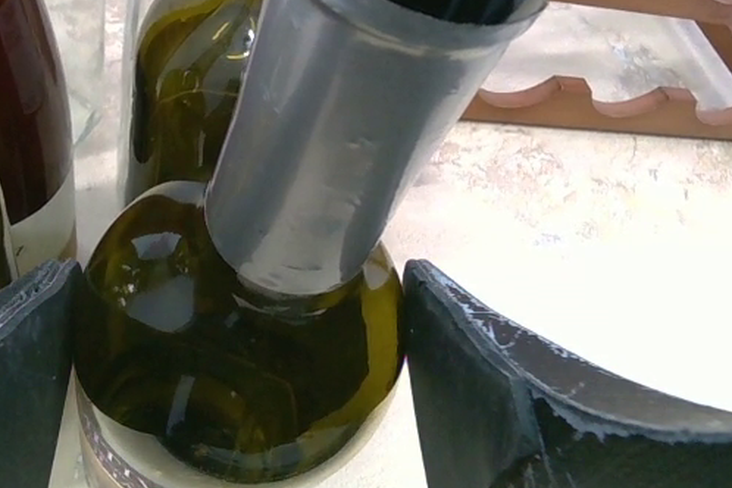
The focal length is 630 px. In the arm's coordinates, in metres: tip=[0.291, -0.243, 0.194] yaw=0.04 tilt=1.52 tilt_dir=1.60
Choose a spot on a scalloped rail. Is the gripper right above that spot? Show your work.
Scalloped rail: at (554, 103)
Where the gripper would land: (243, 275)
Offset right in the image: about 0.250 m
Offset up in the image: about 0.255 m
Image right, in the arm's axes = (cos(yaw), sin(yaw)) = (cos(0.04), sin(0.04)) = (0.999, 0.040)
Image up, in the arm's axes = (-sin(yaw), cos(yaw)) = (-0.040, 0.999)
Move = offset right * image right + offset up * image up = 0.250 * (0.999, 0.040) + 0.255 * (-0.040, 0.999) = (0.240, 0.265) m
Goal = tip + move = (0.291, -0.243) + (0.240, 0.265) = (0.531, 0.022) m
Length of the move = sqrt(0.240^2 + 0.265^2) = 0.358 m
Lined up (within 0.02 m)? 0.358 >= 0.02, so no
